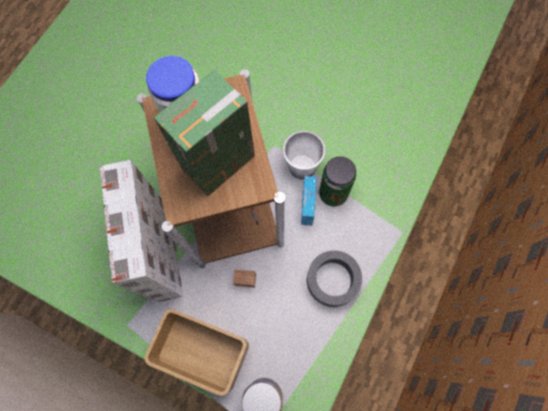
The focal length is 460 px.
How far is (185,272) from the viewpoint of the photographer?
3.256 feet

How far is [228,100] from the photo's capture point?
568mm

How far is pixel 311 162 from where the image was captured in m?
1.061

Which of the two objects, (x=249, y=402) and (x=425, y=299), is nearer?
(x=249, y=402)

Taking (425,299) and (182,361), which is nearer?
(182,361)

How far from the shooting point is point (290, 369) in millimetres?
928

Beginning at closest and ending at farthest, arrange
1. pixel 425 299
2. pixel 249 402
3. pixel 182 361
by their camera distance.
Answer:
pixel 249 402, pixel 182 361, pixel 425 299

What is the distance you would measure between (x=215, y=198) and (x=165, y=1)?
0.757 meters

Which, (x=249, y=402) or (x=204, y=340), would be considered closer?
(x=249, y=402)

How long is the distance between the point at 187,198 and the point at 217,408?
1.133 m

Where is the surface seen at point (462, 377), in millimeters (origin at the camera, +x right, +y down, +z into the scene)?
(471, 429, 1147)

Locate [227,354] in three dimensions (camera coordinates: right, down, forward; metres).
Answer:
(-0.095, 0.304, 0.936)

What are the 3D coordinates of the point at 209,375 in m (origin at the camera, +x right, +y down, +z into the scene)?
(-0.129, 0.341, 0.925)

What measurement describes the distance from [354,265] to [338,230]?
0.101 metres

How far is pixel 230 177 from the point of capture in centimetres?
71.4

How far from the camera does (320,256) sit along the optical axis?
949mm

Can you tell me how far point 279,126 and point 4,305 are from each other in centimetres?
130.8

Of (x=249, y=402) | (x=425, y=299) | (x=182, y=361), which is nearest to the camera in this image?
(x=249, y=402)

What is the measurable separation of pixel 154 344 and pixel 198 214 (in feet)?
1.065

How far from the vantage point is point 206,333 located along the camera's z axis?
0.950 metres

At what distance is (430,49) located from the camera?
3.785 ft

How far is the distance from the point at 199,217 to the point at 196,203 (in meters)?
0.024

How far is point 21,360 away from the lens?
120.3cm
